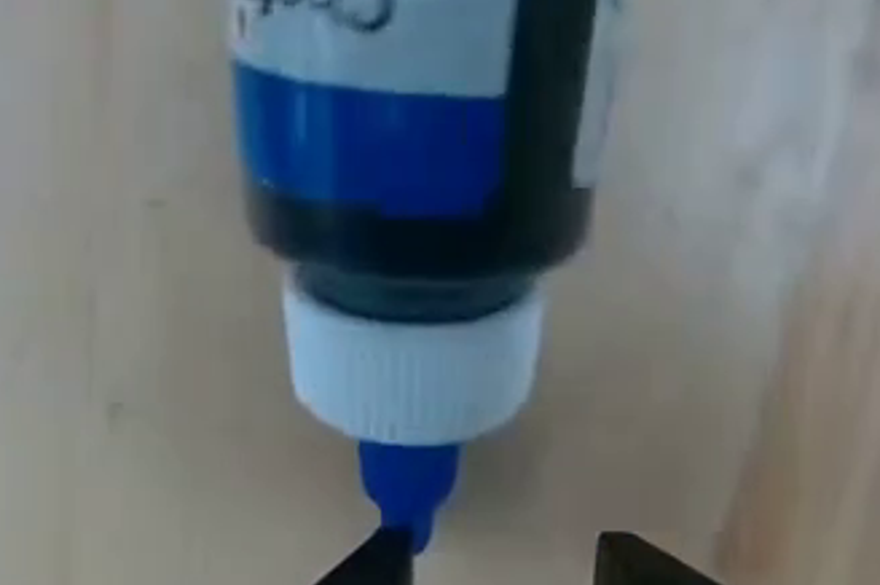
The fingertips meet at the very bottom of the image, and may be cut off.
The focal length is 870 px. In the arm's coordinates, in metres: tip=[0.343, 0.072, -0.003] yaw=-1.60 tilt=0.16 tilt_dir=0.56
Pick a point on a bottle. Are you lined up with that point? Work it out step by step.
Bottle: at (427, 38)
Going straight down, the gripper lands at: (507, 540)
Error right in the picture ≈ -0.008 m
Error up in the picture ≈ 0.057 m
Picture right, in the arm's axes = (cos(yaw), sin(yaw)) = (cos(-1.60), sin(-1.60)) = (-0.029, -1.000)
Picture up, in the arm's axes = (-sin(yaw), cos(yaw)) = (1.000, -0.029)
Move = error right × picture right + error up × picture up = -0.008 × (-0.029, -1.000) + 0.057 × (1.000, -0.029) = (0.057, 0.006) m
Target = tip + move = (0.343, 0.072) + (0.057, 0.006) = (0.400, 0.078) m
Distance to move = √(0.057² + 0.006²) = 0.057 m
Lined up (within 0.02 m)? 0.057 ≥ 0.02, so no
